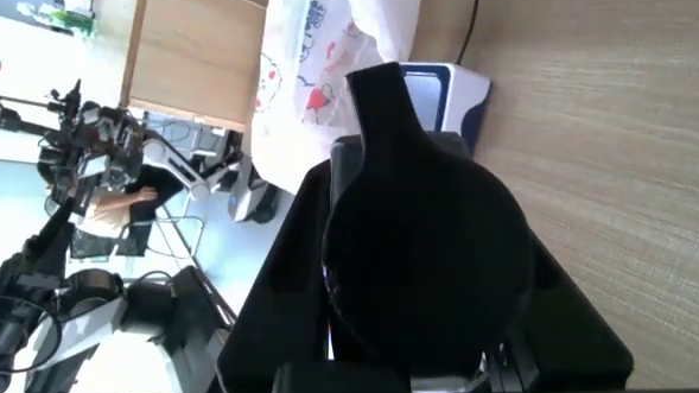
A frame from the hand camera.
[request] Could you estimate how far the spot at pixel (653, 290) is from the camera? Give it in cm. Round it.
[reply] 29
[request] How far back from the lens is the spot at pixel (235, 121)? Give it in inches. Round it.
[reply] 37
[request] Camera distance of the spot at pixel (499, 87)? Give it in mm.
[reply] 415
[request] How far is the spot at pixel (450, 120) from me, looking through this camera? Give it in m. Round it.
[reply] 0.39
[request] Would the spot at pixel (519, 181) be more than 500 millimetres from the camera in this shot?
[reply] No
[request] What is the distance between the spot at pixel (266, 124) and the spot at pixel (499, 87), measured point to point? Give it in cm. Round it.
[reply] 31
